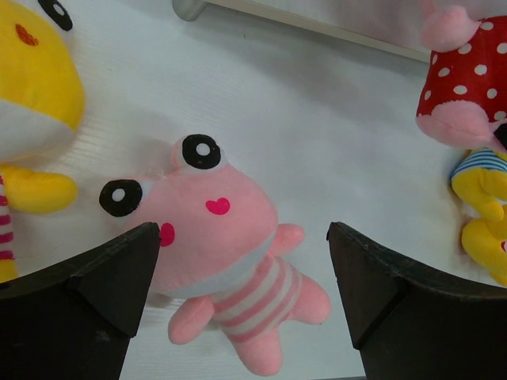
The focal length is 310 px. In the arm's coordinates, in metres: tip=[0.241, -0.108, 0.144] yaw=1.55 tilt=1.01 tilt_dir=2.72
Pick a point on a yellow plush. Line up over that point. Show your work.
Yellow plush: pixel (36, 87)
Spot straight below the gripper: (198, 220)
Error right in the image ≈ -0.087 m
Error up in the image ≈ 0.074 m
Image right, in the arm's axes = (cos(yaw), sin(yaw)) = (cos(1.55), sin(1.55)) = (0.021, 1.000)
Image up, in the arm's axes = (-sin(yaw), cos(yaw)) = (-1.000, 0.021)
Move = error right × image right + error up × image up = -0.087 × (0.021, 1.000) + 0.074 × (-1.000, 0.021) = (-0.076, -0.085) m
Goal = tip + move = (0.241, -0.108) + (-0.076, -0.085) = (0.165, -0.193) m
Length of the move = √((-0.076)² + (-0.085)²) = 0.114 m
Lined up before moving (within 0.02 m)? 0.114 ≥ 0.02, so no
